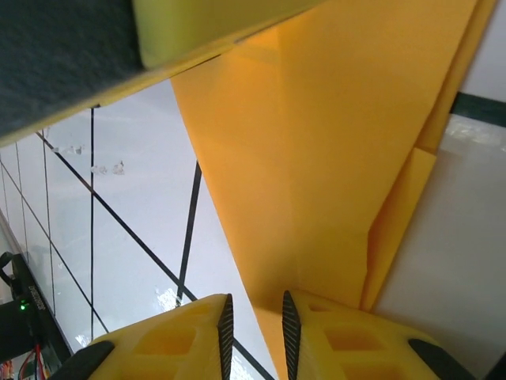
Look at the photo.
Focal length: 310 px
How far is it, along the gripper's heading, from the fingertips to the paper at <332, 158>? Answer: The paper at <332, 158> is 6mm ahead.
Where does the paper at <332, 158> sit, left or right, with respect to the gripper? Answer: Going by the photo, right.
